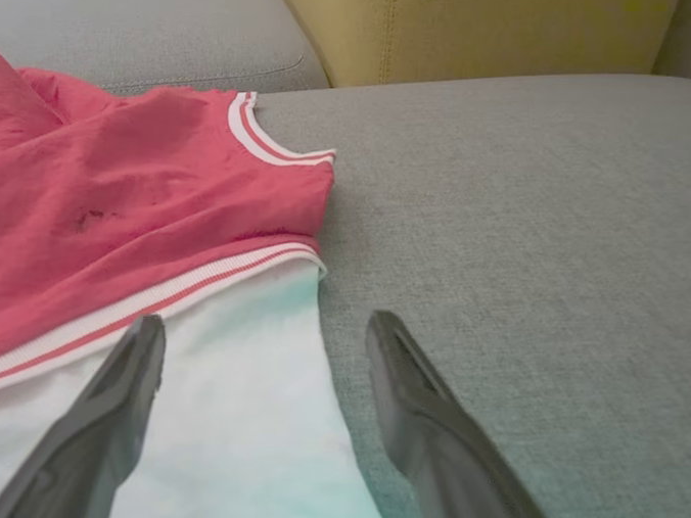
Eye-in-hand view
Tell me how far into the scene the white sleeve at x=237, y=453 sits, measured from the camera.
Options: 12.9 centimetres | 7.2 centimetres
12.9 centimetres
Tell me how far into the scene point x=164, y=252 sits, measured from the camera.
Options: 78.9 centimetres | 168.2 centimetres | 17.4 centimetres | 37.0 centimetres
17.4 centimetres
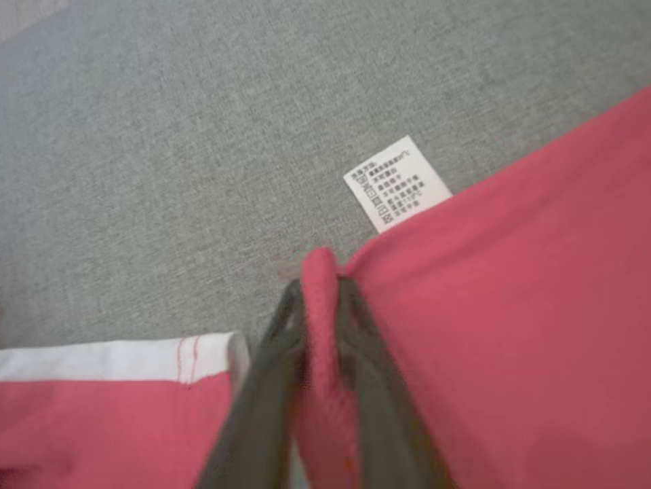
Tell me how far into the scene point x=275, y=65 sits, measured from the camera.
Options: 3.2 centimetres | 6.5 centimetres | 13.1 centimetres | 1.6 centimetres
13.1 centimetres
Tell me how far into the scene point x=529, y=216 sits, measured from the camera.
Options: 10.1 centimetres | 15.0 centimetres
10.1 centimetres
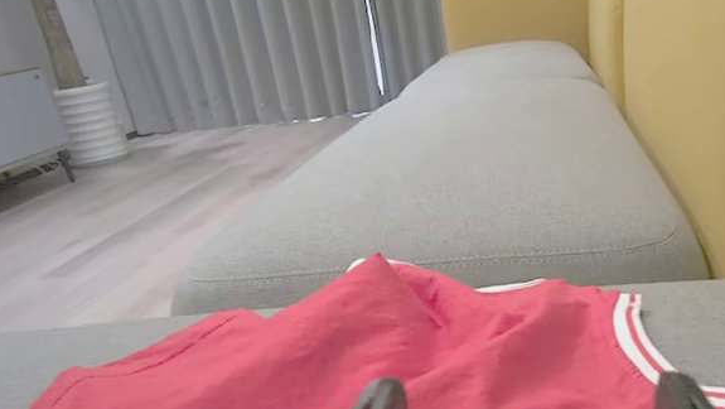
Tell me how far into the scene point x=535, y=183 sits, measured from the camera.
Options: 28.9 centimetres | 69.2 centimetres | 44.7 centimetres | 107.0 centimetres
69.2 centimetres
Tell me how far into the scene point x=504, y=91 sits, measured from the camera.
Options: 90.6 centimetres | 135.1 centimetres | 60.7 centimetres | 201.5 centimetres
135.1 centimetres
